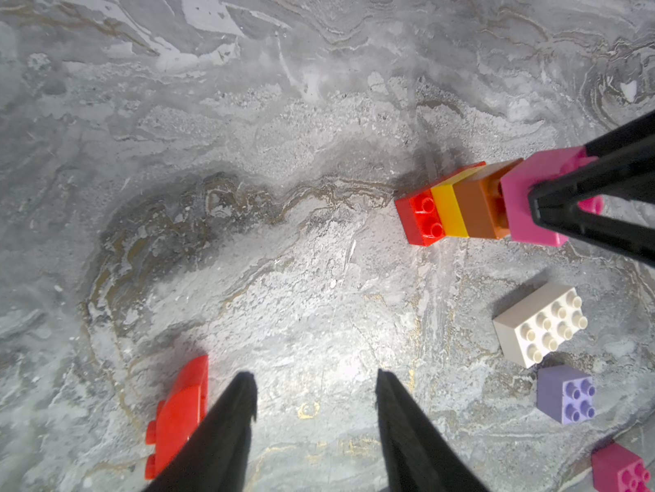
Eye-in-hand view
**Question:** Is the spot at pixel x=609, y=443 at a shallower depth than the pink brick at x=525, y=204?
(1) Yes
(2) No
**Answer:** 2

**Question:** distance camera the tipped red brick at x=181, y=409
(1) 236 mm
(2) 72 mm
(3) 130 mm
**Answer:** 3

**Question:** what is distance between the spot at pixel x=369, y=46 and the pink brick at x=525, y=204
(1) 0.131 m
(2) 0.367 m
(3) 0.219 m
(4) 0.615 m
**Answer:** 1

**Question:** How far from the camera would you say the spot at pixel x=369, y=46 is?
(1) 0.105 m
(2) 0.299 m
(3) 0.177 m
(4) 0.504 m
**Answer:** 3

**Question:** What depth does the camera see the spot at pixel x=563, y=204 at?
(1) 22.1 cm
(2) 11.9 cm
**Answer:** 2

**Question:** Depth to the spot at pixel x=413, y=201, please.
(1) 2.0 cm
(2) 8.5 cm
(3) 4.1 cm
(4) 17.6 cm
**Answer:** 4

